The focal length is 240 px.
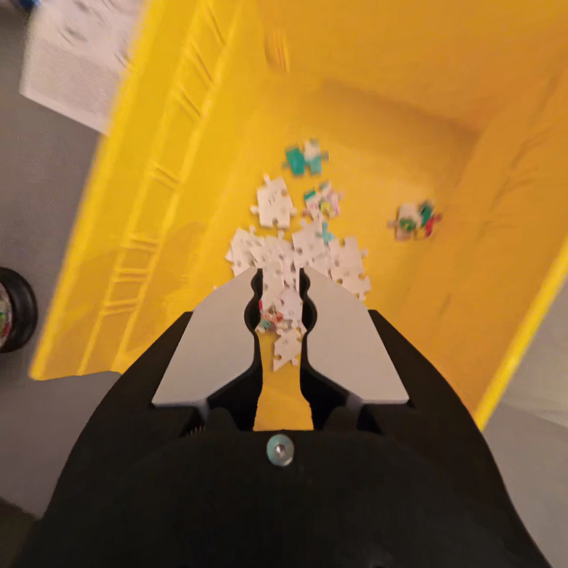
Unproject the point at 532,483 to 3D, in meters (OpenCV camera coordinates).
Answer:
(0.204, 0.164, 0.196)

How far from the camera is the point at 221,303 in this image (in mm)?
99

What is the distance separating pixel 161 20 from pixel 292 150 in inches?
4.36

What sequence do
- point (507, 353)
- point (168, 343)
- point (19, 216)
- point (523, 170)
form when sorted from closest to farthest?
point (168, 343) → point (507, 353) → point (523, 170) → point (19, 216)

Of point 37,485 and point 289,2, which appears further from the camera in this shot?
point 37,485

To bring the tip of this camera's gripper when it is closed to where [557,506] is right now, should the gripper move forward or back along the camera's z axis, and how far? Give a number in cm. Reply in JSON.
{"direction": "forward", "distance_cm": 5.0}

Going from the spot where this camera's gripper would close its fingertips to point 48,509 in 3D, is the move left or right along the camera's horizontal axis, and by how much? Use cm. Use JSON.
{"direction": "left", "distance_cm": 4.4}

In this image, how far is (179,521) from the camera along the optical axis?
41mm

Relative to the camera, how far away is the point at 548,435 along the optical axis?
193 mm

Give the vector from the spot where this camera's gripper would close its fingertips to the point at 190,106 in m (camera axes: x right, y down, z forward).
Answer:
(-0.059, -0.106, 0.007)

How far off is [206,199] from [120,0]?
8.22 inches

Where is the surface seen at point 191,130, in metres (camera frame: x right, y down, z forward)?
(-0.062, -0.104, 0.161)

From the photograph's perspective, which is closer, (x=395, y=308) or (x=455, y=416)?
(x=455, y=416)

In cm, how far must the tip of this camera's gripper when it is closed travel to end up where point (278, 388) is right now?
12.5

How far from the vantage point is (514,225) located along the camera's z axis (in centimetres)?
12.2

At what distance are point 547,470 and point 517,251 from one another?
0.698 ft

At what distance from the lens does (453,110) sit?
0.18 m

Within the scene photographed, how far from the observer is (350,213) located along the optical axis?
0.20m

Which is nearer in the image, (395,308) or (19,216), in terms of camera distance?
(395,308)

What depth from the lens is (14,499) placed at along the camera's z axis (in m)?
0.26

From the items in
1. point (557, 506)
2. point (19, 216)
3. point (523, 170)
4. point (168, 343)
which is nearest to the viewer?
point (168, 343)

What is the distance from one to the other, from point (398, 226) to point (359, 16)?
13.4 centimetres

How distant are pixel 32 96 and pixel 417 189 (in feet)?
1.24

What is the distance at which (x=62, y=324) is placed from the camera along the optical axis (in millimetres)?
133

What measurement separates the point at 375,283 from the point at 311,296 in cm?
11.9

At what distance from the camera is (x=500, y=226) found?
13.1 centimetres

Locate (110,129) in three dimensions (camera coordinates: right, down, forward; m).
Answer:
(-0.087, -0.078, 0.119)
